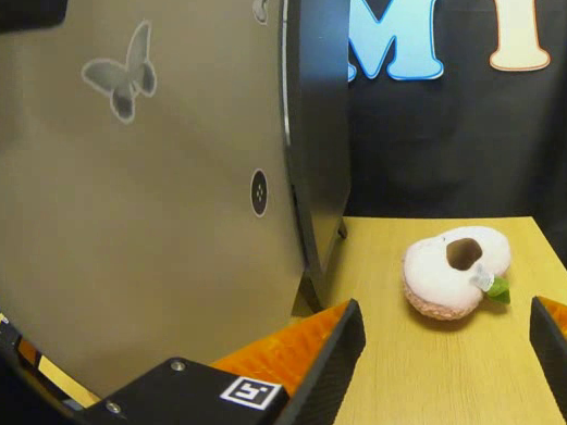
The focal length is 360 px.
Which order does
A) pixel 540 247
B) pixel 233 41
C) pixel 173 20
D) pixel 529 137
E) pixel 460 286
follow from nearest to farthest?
1. pixel 173 20
2. pixel 233 41
3. pixel 460 286
4. pixel 540 247
5. pixel 529 137

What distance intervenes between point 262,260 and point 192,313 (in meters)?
0.124

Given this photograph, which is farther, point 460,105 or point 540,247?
point 460,105

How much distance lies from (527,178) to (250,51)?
2.463 ft

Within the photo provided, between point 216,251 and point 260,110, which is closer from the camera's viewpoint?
point 216,251

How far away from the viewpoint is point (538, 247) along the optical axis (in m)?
0.519

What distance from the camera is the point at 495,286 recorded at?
411 mm

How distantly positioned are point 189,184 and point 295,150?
184 mm

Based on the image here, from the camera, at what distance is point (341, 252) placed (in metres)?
0.645

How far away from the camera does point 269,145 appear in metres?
0.325

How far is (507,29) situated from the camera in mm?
573

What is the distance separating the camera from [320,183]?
44.9cm

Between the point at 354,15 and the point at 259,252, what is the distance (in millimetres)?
703

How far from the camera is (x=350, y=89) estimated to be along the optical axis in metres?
0.746

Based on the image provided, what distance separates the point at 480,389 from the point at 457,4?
89.1 centimetres

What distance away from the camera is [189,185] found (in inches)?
8.23

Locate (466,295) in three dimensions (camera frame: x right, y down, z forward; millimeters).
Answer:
(230, 136, 407)

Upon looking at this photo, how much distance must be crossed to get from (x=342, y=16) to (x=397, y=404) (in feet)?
2.091

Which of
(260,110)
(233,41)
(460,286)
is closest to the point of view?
(233,41)

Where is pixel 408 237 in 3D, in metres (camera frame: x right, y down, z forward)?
(0.240, 0.059, 0.645)

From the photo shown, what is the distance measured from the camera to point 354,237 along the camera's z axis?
0.678 meters

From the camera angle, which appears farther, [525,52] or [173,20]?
[525,52]

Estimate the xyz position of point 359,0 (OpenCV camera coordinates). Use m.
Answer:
(0.137, -0.579, 0.685)
